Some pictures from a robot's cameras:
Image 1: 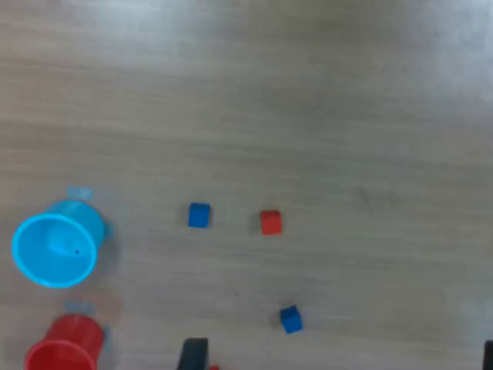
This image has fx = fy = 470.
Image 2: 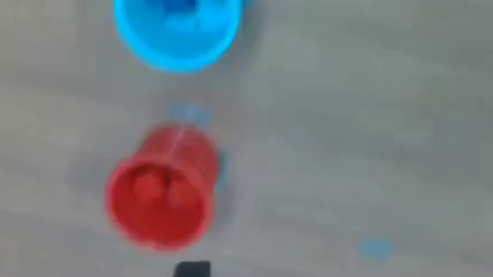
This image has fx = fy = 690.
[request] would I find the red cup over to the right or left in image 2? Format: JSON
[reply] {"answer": "left"}
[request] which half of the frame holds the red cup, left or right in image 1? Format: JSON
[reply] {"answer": "left"}
